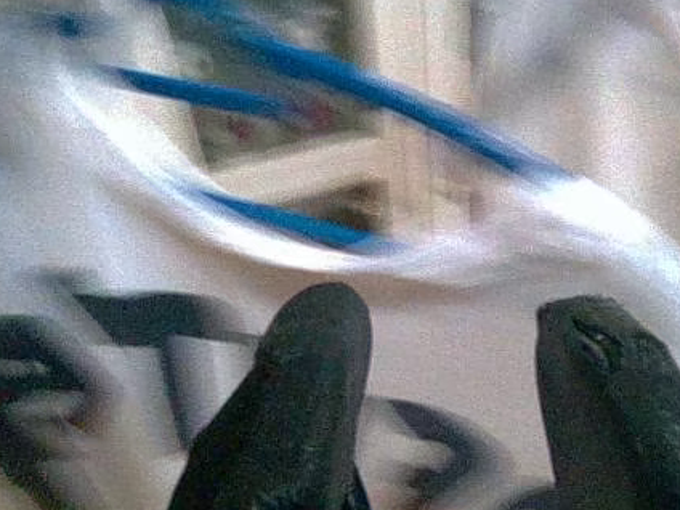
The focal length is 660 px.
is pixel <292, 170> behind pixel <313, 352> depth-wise Yep.
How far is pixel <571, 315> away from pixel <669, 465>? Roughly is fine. 2 centimetres.
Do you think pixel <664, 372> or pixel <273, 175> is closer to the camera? Pixel <664, 372>.
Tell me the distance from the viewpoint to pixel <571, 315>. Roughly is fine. 7 centimetres.
